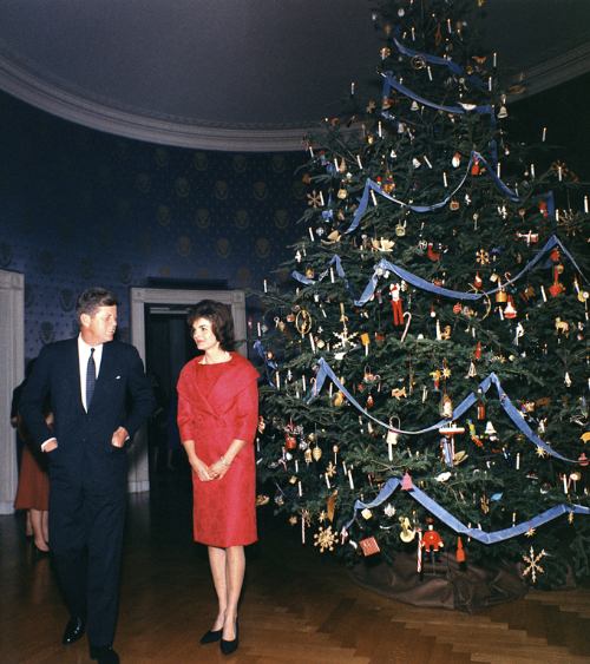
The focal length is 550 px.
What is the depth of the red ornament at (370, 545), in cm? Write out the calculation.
Edges: (366, 538), (372, 554)
Physical span ≈ 8.9 cm
Span in pixels = sqrt((372 - 366)^2 + (554 - 538)^2) = 17 px
Depth = focal length * physical span / span in pixels = 550 * 8.9 / 17 = 287.9 cm
